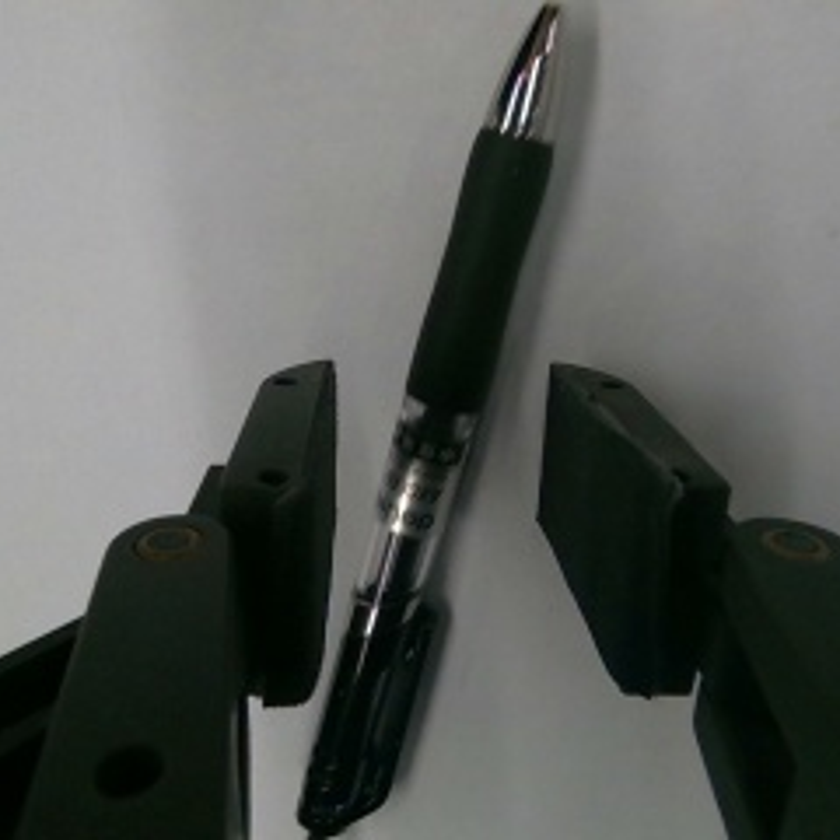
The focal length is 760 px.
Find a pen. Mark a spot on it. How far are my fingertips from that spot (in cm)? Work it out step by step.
Where the fingertips would meet: pixel (460, 434), depth ≈ 11.2 cm
Pen: pixel (383, 645), depth ≈ 12.8 cm
Ahead = object depth − fingertip depth = 12.8 − 11.2 = 1.6 cm
Right of the fingertips ≈ -1.1 cm
Down from the fingertips ≈ 3.6 cm
Total distance = √(ahead² + right² + down²) = √(1.6² + (-1.1)² + 3.6²) = 4.1 cm
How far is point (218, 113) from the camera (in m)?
0.125
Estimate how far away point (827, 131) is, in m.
0.095
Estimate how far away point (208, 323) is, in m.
0.135
